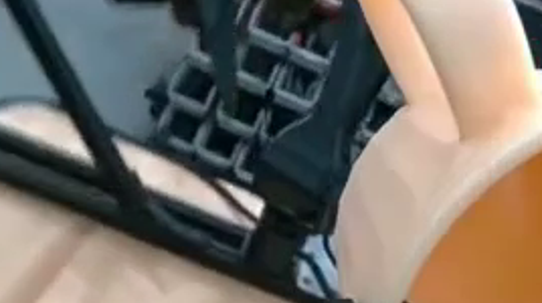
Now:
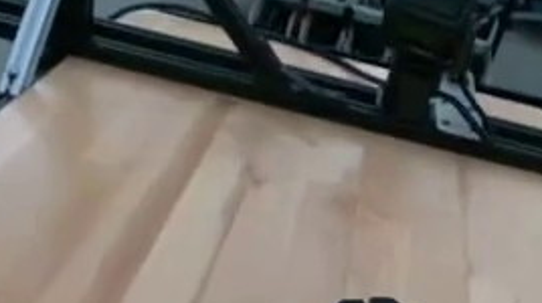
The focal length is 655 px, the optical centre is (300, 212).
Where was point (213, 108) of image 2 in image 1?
[68, 234]
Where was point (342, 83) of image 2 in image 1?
[211, 221]
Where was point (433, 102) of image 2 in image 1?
[295, 260]
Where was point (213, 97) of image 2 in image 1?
[72, 221]
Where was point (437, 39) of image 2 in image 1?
[303, 204]
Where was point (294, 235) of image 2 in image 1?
out of view
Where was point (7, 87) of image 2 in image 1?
out of view
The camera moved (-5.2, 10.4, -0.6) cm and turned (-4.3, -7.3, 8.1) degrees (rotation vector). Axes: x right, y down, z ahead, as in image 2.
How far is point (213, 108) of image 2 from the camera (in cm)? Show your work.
Match in image 1: (68, 234)
Lens distortion: small
Without the rotation = (68, 234) rotated by (4.3, 7.3, -8.1) degrees = (160, 211)
Shift in y = 211 - 108 = 103 px
Pixels from centre = 211 - 212 = -1 px
Depth = (focal length * move down - pixels from centre * move ahead) / shift = (655 * 10.4 - (-1) * (-0.6)) / 103 = (6812 - 0.6) / 103 = 6811.4 / 103 = 66.1 cm
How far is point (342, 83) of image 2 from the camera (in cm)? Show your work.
Match in image 1: (211, 221)
Lens distortion: small
Without the rotation = (211, 221) rotated by (4.3, 7.3, -8.1) degrees = (293, 179)
Shift in y = 179 - 83 = 96 px
Pixels from centre = 179 - 212 = -33 px
Depth = (focal length * move down - pixels from centre * move ahead) / shift = (655 * 10.4 - (-33) * (-0.6)) / 96 = (6812 - 19.8) / 96 = 6792.2 / 96 = 70.8 cm
